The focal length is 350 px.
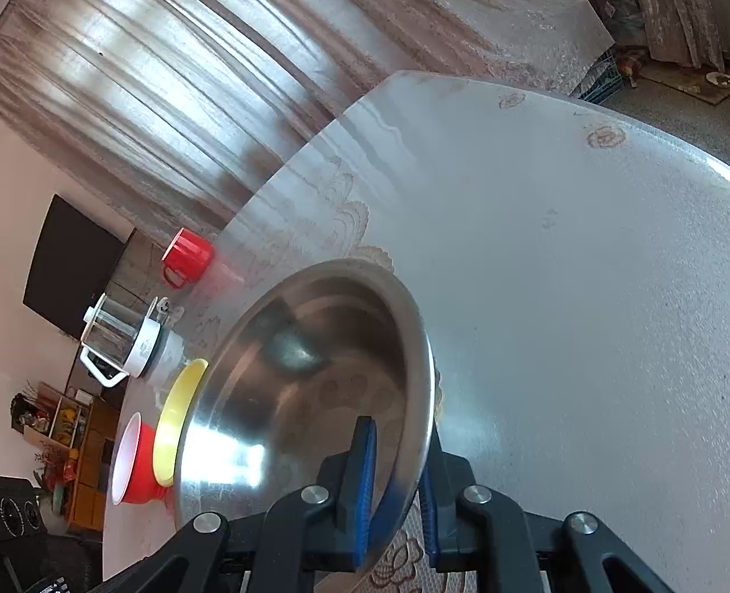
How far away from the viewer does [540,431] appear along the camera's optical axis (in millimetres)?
116

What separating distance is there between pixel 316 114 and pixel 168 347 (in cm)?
136.0

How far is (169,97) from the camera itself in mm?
1276

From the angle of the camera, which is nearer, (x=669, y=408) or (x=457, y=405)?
(x=669, y=408)

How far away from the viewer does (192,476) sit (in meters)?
0.167

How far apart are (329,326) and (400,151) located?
23.1 cm

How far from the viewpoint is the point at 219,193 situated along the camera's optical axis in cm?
165.0

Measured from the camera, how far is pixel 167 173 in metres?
1.522

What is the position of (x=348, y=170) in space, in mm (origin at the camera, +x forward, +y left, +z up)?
(400, 22, 151)

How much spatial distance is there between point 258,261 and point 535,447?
1.285ft

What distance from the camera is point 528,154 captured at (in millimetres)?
208

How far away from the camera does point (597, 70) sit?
1131 mm

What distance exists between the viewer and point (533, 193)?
0.186m

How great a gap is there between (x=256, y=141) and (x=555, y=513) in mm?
1764

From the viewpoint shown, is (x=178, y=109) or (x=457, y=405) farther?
(x=178, y=109)

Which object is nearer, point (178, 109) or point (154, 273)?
point (178, 109)

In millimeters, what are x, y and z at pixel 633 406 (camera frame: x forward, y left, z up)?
(95, -97, -38)
